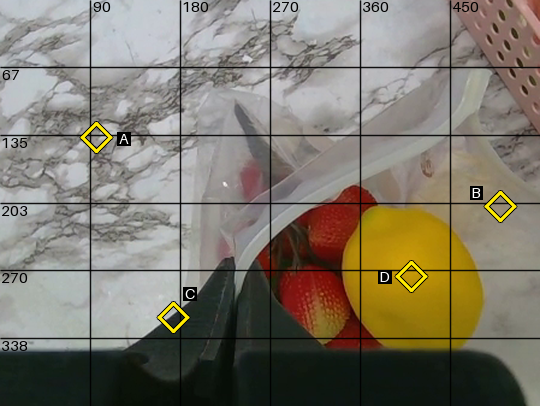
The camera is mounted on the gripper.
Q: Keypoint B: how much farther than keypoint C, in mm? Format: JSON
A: {"estimate_mm": 243}
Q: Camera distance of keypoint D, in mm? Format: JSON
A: {"estimate_mm": 223}
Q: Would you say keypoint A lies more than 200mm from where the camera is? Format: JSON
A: {"estimate": true}
